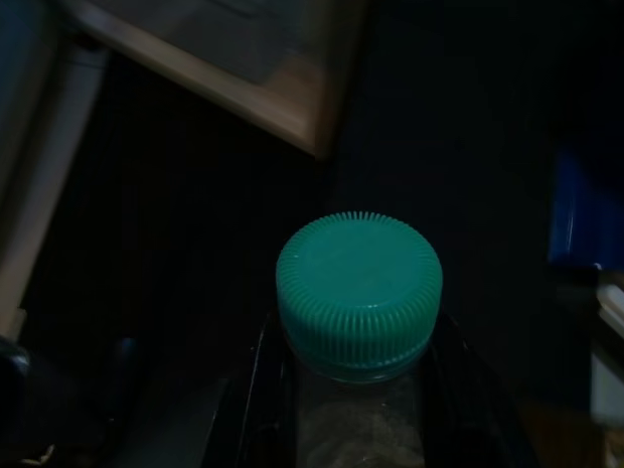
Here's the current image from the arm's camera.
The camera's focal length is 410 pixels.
(1) How far into the scene is the surface at (597, 317), counting from the camera in inches?
Solution: 21.3
(2) Need depth of the green cap at pixel (357, 288) from the camera. I need it in inches.
Solution: 2.7
(3) What's the camera's distance to the surface at (224, 37) in inches?
Solution: 22.0
(4) camera to the surface at (344, 138) distance pls
I need it in inches.
Solution: 22.3
(5) Can you tell how far the surface at (414, 342) is from the camera in inches?
Solution: 2.7
(6) checking depth order, the surface at (576, 193) or the surface at (376, 425) nearer the camera?
Solution: surface at (376, 425)
(7) The surface at (418, 363) is less than 6in from camera, true? Write 1 for yes and 0 for no.
Solution: 1
(8) how far is it the surface at (376, 425) to the green cap at pixel (357, 288)
I need it in inches.
Solution: 1.4
